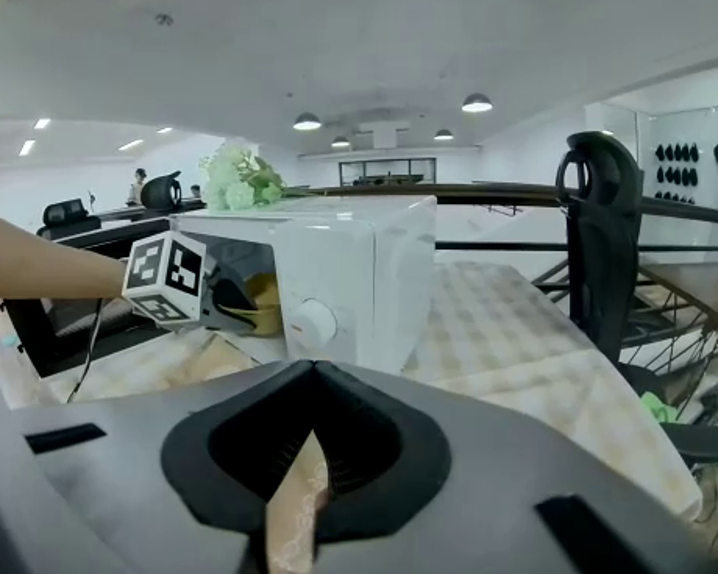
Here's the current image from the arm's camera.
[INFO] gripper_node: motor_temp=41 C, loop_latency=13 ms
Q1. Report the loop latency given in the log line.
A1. The loop latency is 13 ms.

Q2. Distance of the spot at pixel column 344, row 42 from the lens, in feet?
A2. 9.1 ft.

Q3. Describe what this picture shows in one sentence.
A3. An arm with a marker-covered cube by the hand reaches into a white microwave holding a yellow item, on a checkered tablecloth in a bright room with black office chairs.

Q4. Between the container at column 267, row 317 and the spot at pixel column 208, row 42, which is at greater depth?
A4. The spot at pixel column 208, row 42.

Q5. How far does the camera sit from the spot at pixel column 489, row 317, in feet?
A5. 1.7 ft.

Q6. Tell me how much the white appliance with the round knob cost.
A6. Can't tell from the photo.

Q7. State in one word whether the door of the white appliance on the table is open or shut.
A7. Open

